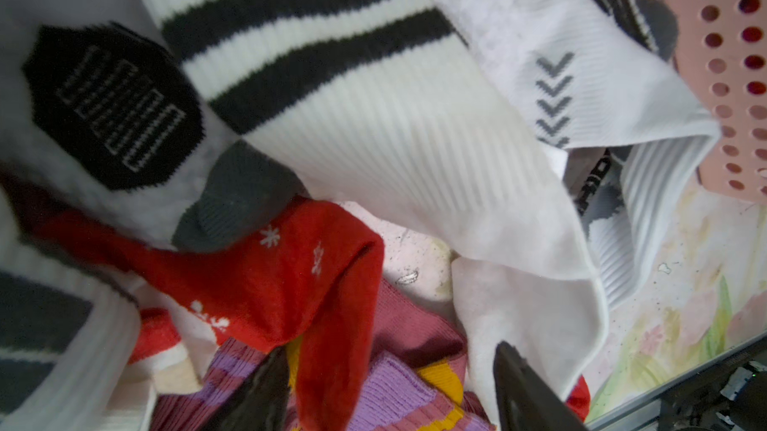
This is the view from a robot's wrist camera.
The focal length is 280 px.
* **Image vertical correction to aim the gripper at the purple striped sock located at column 399, row 391:** Down.
* **lateral gap from the gripper to the red snowflake sock located at column 273, row 269:** Left: 5 centimetres.
* **the red snowflake sock located at column 273, row 269 approach depth from the gripper tips:** 4 centimetres.
* **gripper advance to level with the purple striped sock located at column 399, row 391:** 4 centimetres.
